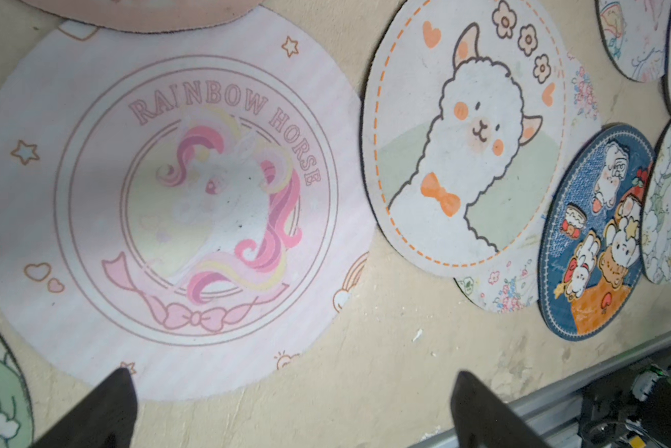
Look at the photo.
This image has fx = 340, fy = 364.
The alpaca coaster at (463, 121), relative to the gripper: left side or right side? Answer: right
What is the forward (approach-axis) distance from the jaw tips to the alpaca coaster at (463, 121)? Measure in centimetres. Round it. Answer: 15
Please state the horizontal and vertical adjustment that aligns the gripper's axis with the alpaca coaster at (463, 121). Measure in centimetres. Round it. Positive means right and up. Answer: (10, 3)
